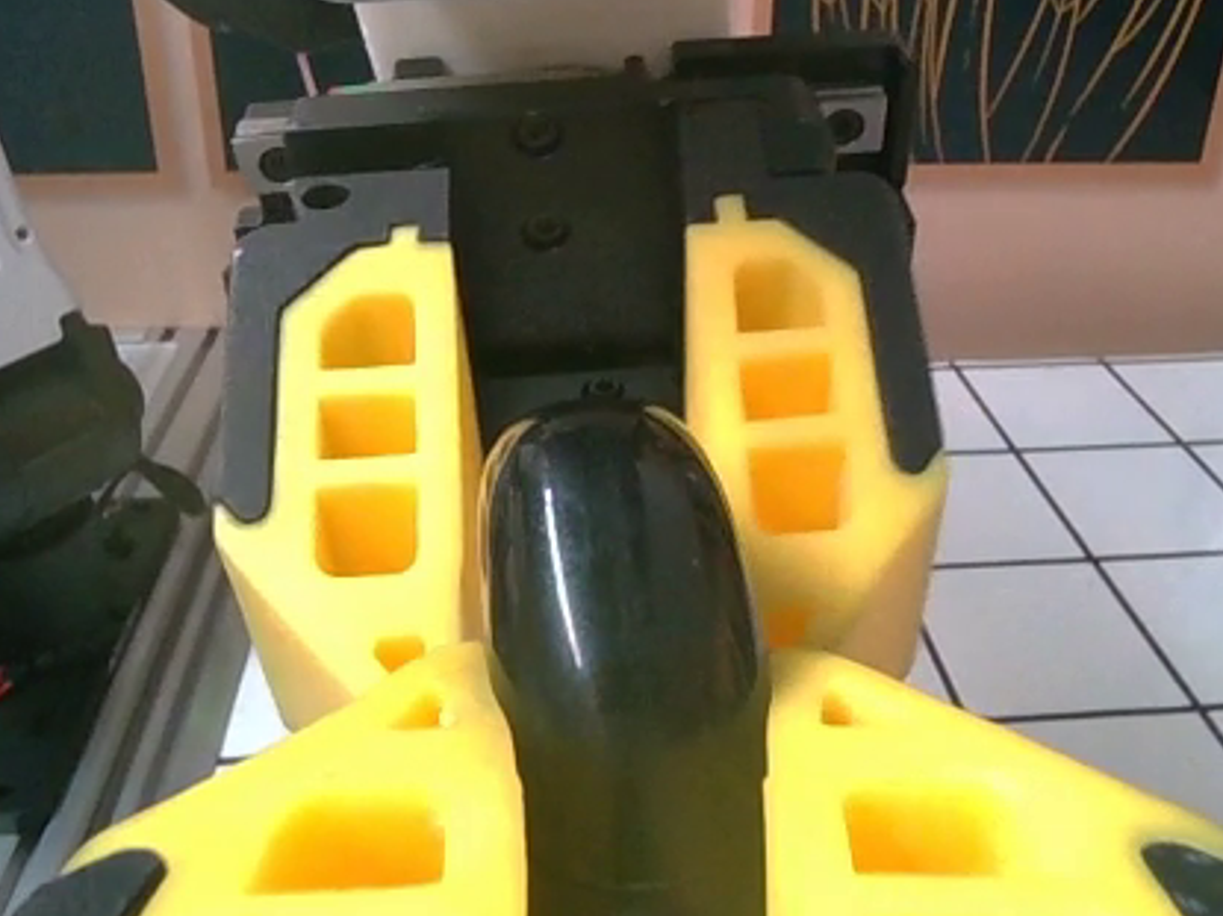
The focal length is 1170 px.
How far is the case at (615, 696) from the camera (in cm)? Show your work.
Physical span ≈ 1.8 cm
Edges: (506, 709), (767, 680)
Span in the image = √((767 - 506)² + (709 - 680)²) = 263 px
Distance = focal length · physical span / span in the image = 1170 · 1.8 / 263 = 8.0 cm
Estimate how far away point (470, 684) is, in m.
0.085
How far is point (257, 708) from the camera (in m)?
0.474
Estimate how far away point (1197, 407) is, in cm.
70.5
